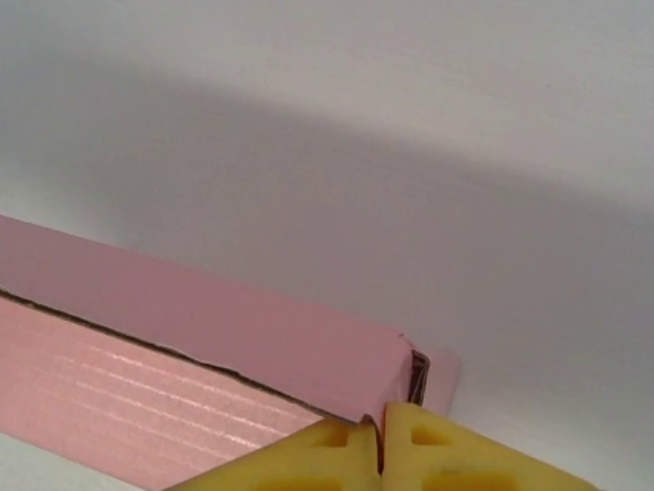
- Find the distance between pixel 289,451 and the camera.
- 0.078m
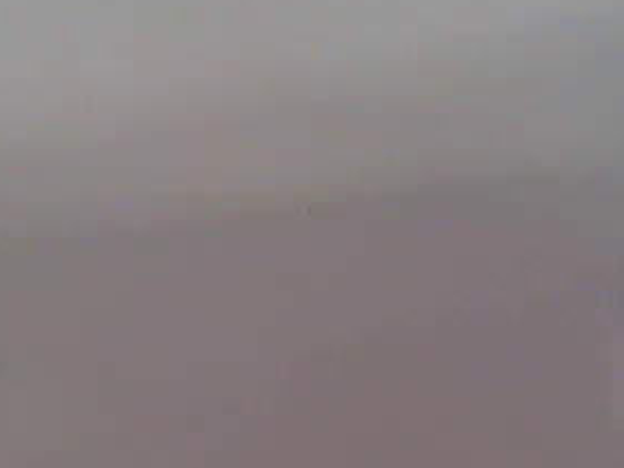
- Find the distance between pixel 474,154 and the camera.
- 0.310m
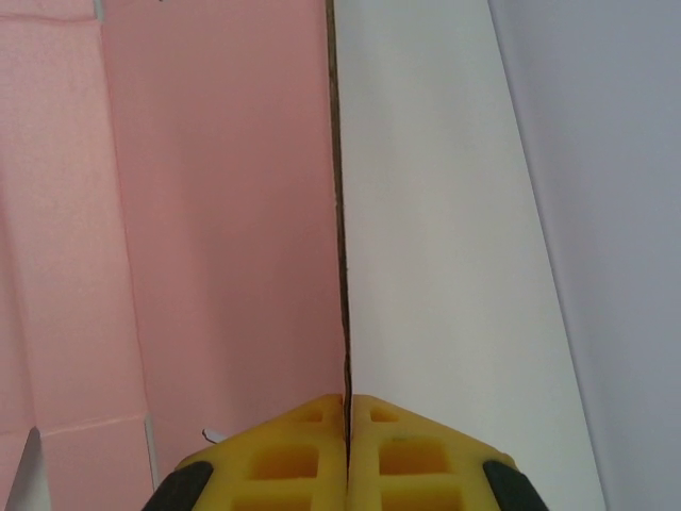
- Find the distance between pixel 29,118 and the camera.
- 0.188m
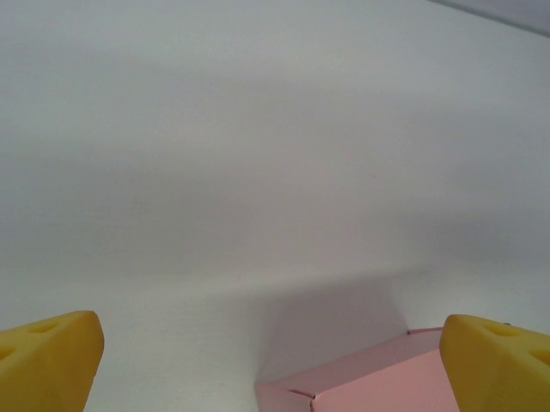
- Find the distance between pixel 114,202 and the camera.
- 0.261m
